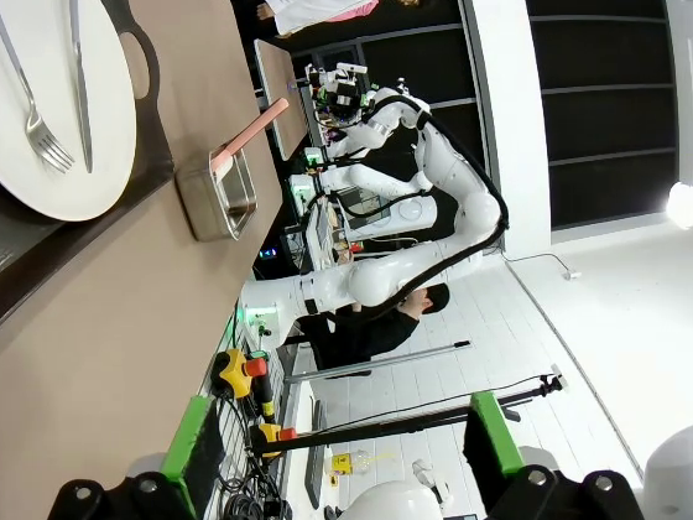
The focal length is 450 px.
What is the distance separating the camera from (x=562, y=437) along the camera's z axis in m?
2.739

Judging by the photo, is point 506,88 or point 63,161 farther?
point 506,88

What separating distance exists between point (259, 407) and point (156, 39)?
825 millimetres

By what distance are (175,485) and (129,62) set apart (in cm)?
52.1

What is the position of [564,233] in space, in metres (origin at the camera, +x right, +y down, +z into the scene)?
(2.583, -0.333, 4.902)

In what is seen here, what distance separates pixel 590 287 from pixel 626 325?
0.698 metres

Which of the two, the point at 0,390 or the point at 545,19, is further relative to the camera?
the point at 545,19

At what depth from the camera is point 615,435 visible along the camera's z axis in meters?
2.585

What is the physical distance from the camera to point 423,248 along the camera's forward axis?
1102 mm

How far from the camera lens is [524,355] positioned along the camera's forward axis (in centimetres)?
362.9

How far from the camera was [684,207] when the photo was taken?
2.588 meters

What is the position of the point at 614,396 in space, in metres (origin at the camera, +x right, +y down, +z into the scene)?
(2.032, 1.009, 2.875)

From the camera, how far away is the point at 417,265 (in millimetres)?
1085

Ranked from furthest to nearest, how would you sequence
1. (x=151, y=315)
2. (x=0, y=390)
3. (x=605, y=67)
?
(x=605, y=67)
(x=151, y=315)
(x=0, y=390)

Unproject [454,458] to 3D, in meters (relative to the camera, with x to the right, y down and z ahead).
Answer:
(0.764, 1.381, 2.875)

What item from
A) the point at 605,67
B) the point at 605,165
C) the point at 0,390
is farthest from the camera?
the point at 605,165

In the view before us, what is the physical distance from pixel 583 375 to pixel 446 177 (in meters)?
2.832

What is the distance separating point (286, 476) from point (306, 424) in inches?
11.86

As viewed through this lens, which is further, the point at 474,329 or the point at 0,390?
the point at 474,329

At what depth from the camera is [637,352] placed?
10.345 feet

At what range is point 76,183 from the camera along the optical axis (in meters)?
0.317

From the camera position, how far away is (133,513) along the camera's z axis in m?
0.085

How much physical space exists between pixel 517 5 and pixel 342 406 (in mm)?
4259
